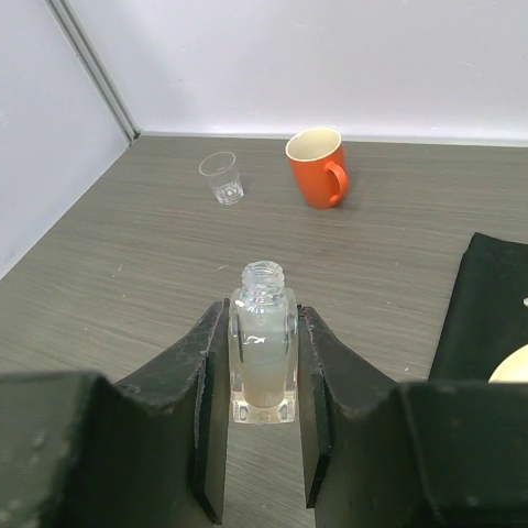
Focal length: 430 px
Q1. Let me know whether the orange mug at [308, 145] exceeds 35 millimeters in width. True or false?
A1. true

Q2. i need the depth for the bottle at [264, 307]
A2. 12.6 centimeters

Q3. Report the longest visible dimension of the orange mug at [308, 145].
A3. 11.9 centimeters

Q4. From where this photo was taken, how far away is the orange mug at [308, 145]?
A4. 65.3 centimeters

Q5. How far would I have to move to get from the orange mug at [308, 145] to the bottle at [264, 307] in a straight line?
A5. 56.4 centimeters

